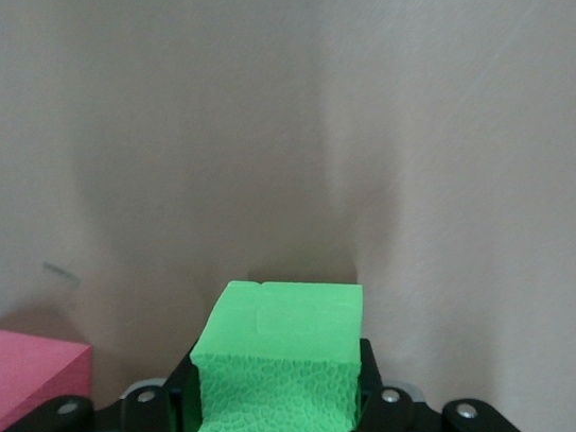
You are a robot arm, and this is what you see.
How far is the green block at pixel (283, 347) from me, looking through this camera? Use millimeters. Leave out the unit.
137
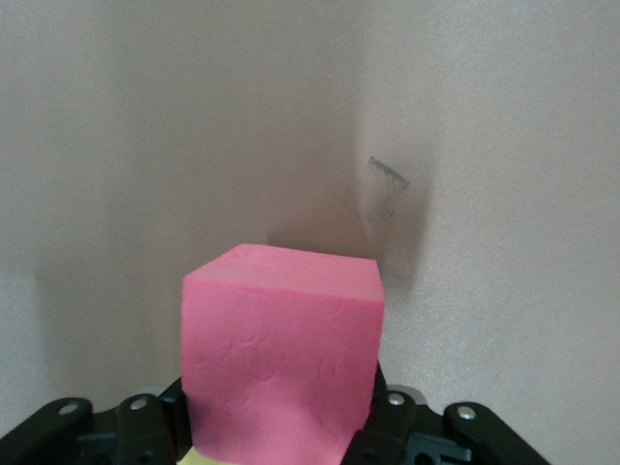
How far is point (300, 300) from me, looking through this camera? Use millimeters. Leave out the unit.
109
